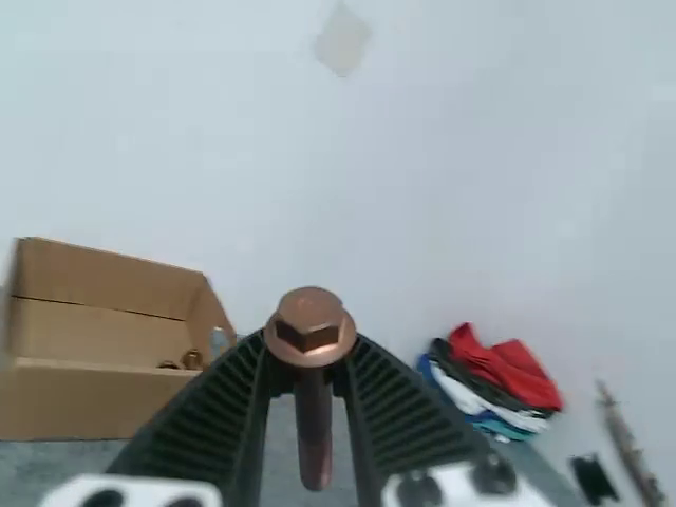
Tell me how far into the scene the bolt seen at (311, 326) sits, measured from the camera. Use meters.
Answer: roughly 0.112 metres
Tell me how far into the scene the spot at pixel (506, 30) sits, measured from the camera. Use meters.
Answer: roughly 0.598 metres
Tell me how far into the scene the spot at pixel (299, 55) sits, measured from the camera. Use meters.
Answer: roughly 0.508 metres
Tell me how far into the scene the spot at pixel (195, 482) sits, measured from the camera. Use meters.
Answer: roughly 0.078 metres
